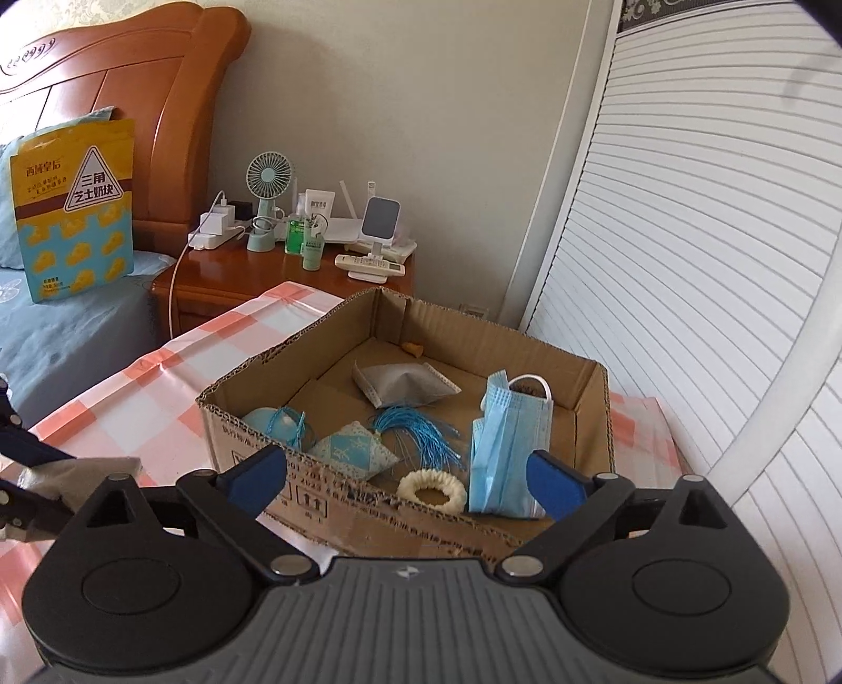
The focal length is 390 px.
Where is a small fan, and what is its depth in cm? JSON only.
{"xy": [270, 169], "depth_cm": 69.8}
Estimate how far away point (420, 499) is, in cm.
25.8
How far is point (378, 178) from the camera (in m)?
0.88
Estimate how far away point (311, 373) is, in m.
0.34
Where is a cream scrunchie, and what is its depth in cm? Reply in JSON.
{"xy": [440, 481], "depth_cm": 26.3}
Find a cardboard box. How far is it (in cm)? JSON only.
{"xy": [361, 519], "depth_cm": 20.0}
